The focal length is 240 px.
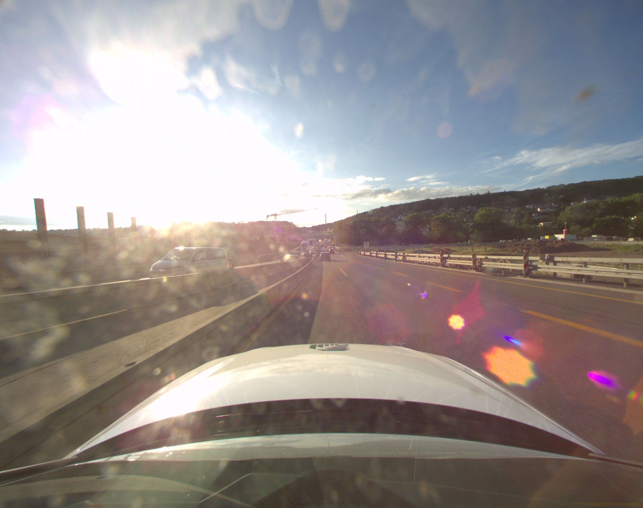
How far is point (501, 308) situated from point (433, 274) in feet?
30.8

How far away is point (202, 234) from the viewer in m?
41.2

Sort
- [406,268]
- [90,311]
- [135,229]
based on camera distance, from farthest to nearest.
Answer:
1. [135,229]
2. [406,268]
3. [90,311]

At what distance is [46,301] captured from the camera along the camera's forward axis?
510 centimetres

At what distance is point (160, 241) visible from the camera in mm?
33297

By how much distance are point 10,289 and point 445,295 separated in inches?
765

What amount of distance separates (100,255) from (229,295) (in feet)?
76.6

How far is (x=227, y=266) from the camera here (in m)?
15.8

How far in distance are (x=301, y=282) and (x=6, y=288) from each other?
45.6 ft

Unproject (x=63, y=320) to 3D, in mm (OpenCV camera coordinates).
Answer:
(-5816, 1483, 5326)

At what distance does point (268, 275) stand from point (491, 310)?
548 inches

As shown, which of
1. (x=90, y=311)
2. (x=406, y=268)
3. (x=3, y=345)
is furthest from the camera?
(x=406, y=268)

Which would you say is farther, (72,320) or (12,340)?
(72,320)

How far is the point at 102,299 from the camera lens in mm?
6177

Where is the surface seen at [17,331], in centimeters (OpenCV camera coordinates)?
(-592, 150, 462)

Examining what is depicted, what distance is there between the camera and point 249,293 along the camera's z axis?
9.61 meters

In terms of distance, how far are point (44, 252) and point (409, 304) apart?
27061 mm

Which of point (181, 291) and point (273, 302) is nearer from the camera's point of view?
point (273, 302)

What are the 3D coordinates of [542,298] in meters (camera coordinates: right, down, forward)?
(6.68, 1.39, 7.44)

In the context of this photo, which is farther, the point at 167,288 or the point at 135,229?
the point at 135,229

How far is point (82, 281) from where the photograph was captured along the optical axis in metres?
14.4

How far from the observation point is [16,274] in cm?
1172

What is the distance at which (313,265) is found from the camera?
91.1 ft
